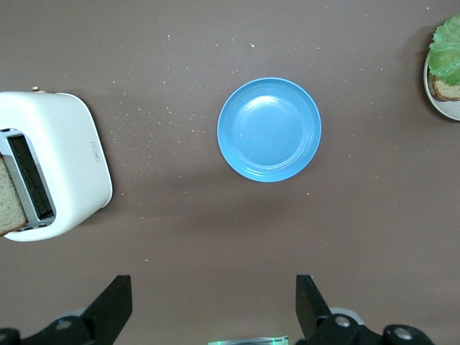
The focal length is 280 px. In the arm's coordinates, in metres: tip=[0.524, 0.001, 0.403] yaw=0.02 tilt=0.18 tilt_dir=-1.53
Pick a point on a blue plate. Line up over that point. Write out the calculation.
Blue plate: at (269, 125)
Going straight down, the gripper lands at: (225, 155)
Offset right in the picture ~ 0.086 m
Offset up in the picture ~ 0.054 m
Picture right, in the arm's axes = (cos(yaw), sin(yaw)) = (cos(0.02), sin(0.02)) = (1.000, 0.020)
Picture up, in the arm's axes = (-sin(yaw), cos(yaw)) = (-0.020, 1.000)
Move = offset right * picture right + offset up * picture up = 0.086 * (1.000, 0.020) + 0.054 * (-0.020, 1.000) = (0.085, 0.056) m
New position = tip + move = (0.524, 0.001) + (0.085, 0.056) = (0.609, 0.057) m
Length of the move = sqrt(0.085**2 + 0.056**2) = 0.102 m
Lined up before moving (within 0.02 m)? 0.102 >= 0.02, so no
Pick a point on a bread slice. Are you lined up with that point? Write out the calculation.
Bread slice: at (13, 218)
Going straight down, the gripper lands at: (225, 155)
Offset right in the picture ~ -0.304 m
Offset up in the picture ~ -0.054 m
Picture right, in the arm's axes = (cos(yaw), sin(yaw)) = (cos(0.02), sin(0.02)) = (1.000, 0.020)
Picture up, in the arm's axes = (-sin(yaw), cos(yaw)) = (-0.020, 1.000)
Move = offset right * picture right + offset up * picture up = -0.304 * (1.000, 0.020) + (-0.054) * (-0.020, 1.000) = (-0.303, -0.060) m
New position = tip + move = (0.524, 0.001) + (-0.303, -0.060) = (0.221, -0.059) m
Length of the move = sqrt((-0.303)**2 + (-0.060)**2) = 0.309 m
Lined up (within 0.02 m)? 0.309 >= 0.02, so no
